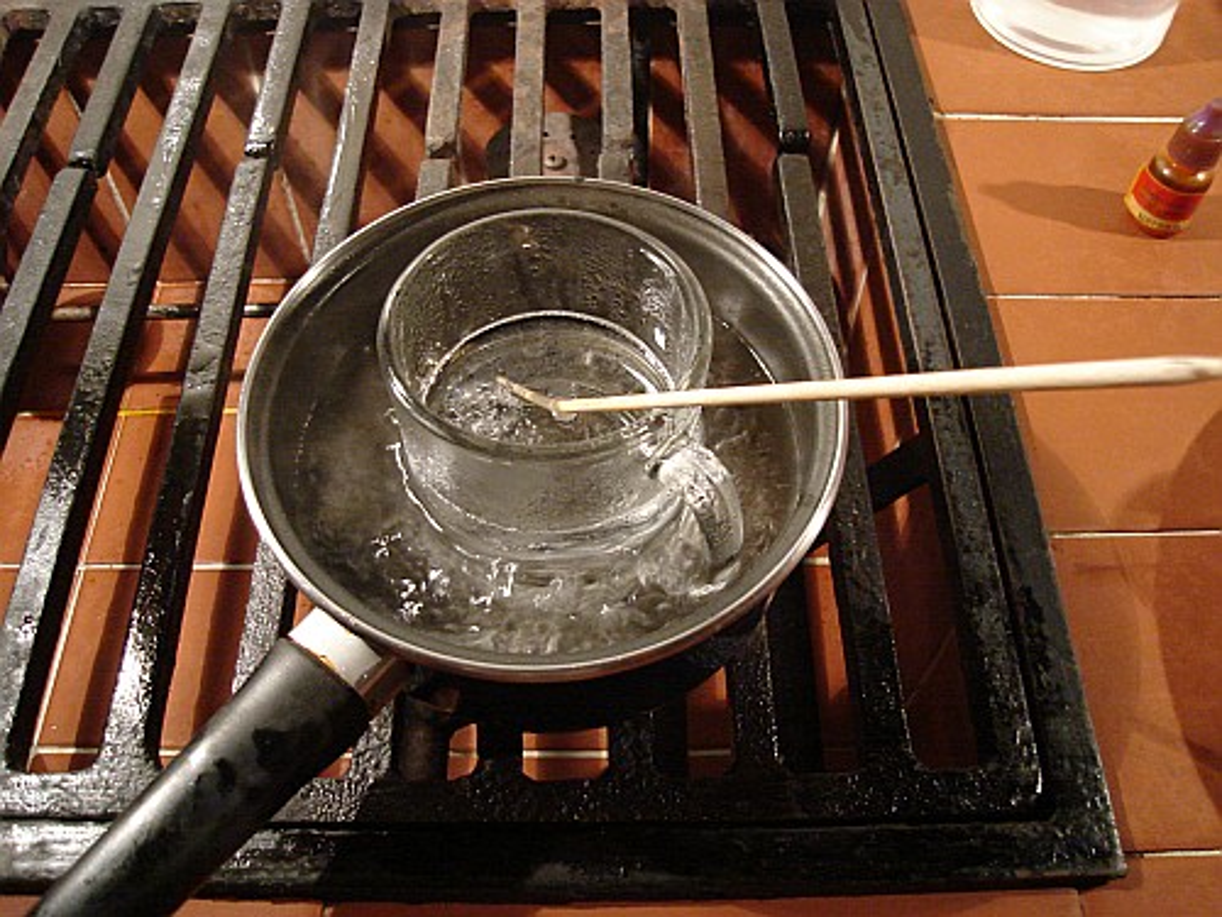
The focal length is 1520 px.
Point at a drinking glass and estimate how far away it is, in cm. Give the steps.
Pixel: (556, 348)
Opposite edges: (460, 228), (643, 548)
Apparent size = sqrt((643 - 460)**2 + (548 - 228)**2) = 369 px
Physical size ~ 11.4 cm
Depth = focal length * physical size / apparent size = 1520 * 11.4 / 369 = 47.0 cm
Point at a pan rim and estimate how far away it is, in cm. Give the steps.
Pixel: (507, 661)
Opposite edges: (238, 407), (819, 529)
Apparent size = sqrt((819 - 238)**2 + (529 - 407)**2) = 594 px
Physical size ~ 16.1 cm
Depth = focal length * physical size / apparent size = 1520 * 16.1 / 594 = 41.2 cm
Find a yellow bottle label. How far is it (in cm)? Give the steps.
Pixel: (1159, 204)
Opposite edges: (1127, 194), (1191, 216)
Apparent size = sqrt((1191 - 1127)**2 + (216 - 194)**2) = 68 px
Physical size ~ 2.8 cm
Depth = focal length * physical size / apparent size = 1520 * 2.8 / 68 = 62.6 cm
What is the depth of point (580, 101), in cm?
76.2
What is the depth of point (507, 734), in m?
0.492
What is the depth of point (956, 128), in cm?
67.9
